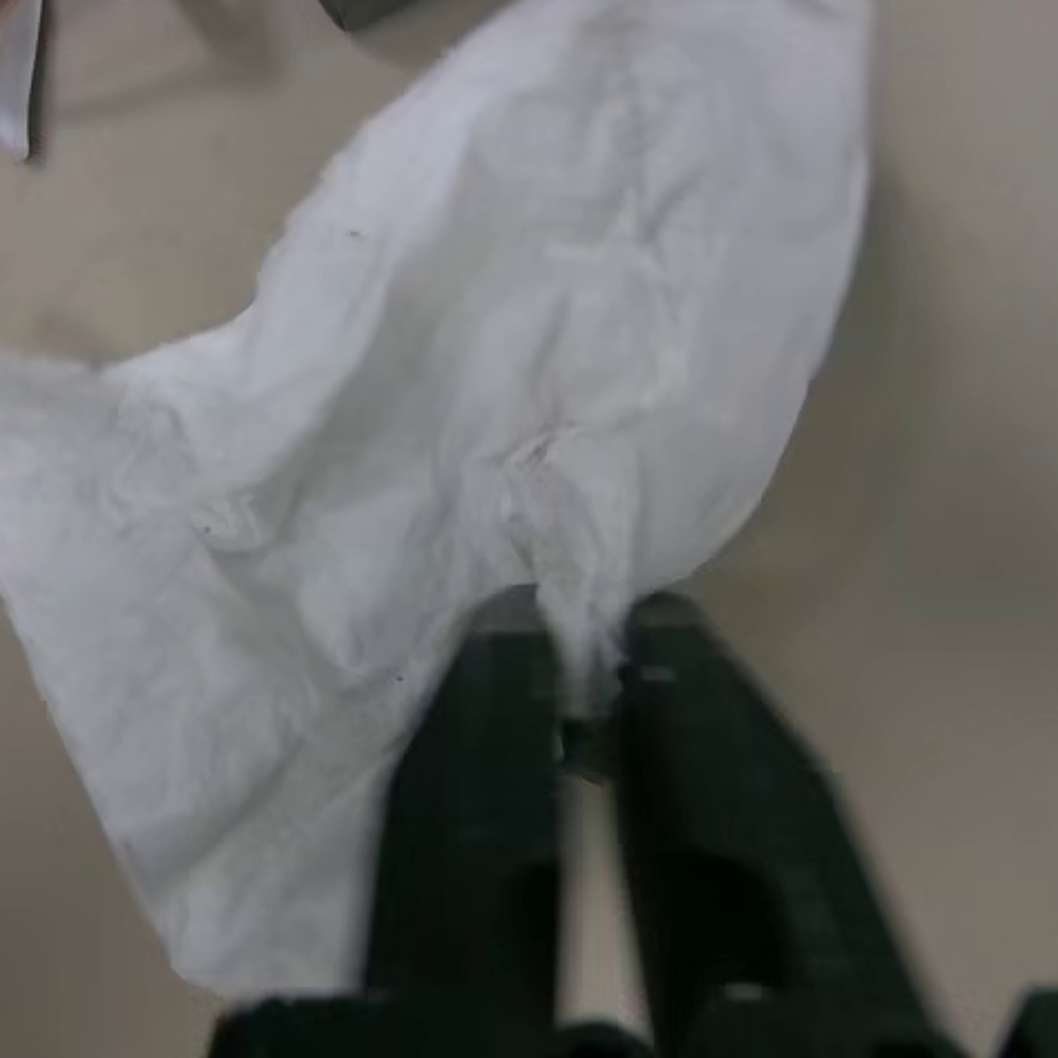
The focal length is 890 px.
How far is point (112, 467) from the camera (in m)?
0.094
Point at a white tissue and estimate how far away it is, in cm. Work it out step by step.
Location: (523, 356)
Opposite edges: (60, 731), (859, 219)
Span in pixels = sqrt((859 - 60)**2 + (731 - 219)**2) = 949 px
True span ~ 10.4 cm
Distance = focal length * true span / span in pixels = 890 * 10.4 / 949 = 9.8 cm
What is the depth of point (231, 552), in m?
0.096
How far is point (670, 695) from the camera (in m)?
0.075
